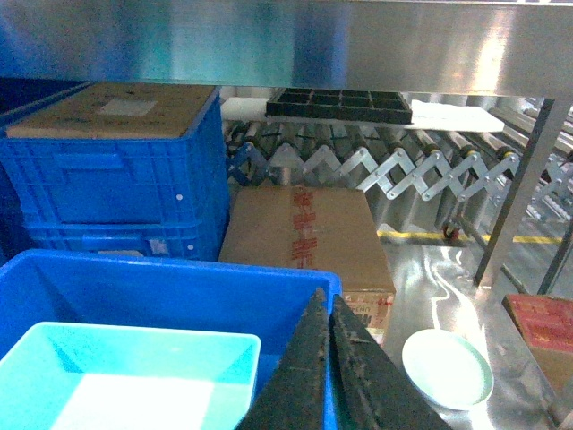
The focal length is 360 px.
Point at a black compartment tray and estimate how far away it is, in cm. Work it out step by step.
Position in the image: (339, 106)
Opposite edges: (267, 102), (411, 110)
Apparent size = sqrt((411 - 267)^2 + (110 - 102)^2) = 144 px
Real size: about 46.5 cm
Distance = focal length * real size / apparent size = 360 * 46.5 / 144 = 116.2 cm
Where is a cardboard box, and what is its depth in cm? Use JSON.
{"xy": [304, 233], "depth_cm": 89.2}
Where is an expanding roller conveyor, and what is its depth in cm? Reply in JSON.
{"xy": [402, 167], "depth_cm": 108.9}
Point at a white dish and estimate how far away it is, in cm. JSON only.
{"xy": [447, 367], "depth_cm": 78.0}
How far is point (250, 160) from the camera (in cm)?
115.0
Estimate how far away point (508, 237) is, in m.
0.917
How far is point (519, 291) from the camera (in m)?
1.385
